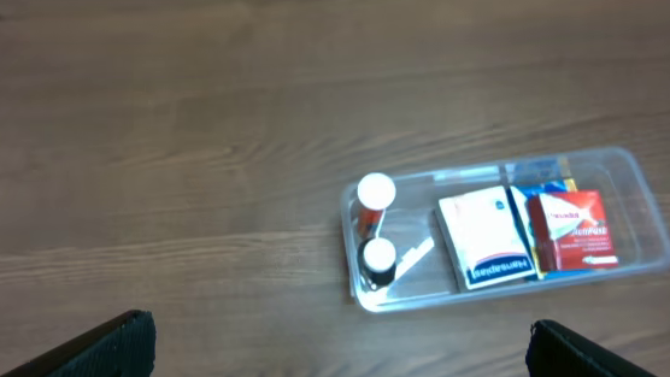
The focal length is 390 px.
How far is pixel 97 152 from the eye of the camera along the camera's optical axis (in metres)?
0.525

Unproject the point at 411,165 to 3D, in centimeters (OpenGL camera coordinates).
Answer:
(10.1, 3.0, -51.8)

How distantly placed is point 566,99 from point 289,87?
393mm

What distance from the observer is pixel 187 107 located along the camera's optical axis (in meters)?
0.547

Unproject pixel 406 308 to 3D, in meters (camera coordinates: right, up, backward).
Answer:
(0.081, -0.136, -0.438)

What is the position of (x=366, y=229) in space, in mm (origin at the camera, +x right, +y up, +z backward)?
(34, -43, -413)

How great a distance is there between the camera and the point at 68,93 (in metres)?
0.556

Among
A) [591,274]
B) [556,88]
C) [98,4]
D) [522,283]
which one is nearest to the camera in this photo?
[591,274]

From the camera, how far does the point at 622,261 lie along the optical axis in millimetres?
470

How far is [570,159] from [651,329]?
8.76 inches

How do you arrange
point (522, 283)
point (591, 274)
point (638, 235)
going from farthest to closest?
point (638, 235)
point (522, 283)
point (591, 274)

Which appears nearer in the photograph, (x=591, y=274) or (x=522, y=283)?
(x=591, y=274)

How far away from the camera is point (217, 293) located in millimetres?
464

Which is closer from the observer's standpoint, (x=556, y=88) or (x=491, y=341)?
(x=491, y=341)

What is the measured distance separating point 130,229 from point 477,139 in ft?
1.531

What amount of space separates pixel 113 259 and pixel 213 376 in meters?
0.188

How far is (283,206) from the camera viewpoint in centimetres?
49.9

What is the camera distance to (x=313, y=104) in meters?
0.548

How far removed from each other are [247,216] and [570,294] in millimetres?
406

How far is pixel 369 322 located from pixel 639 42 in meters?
0.575

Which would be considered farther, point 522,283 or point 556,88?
point 556,88

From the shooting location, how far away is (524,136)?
0.530 meters

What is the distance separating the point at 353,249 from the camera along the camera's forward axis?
0.380 m
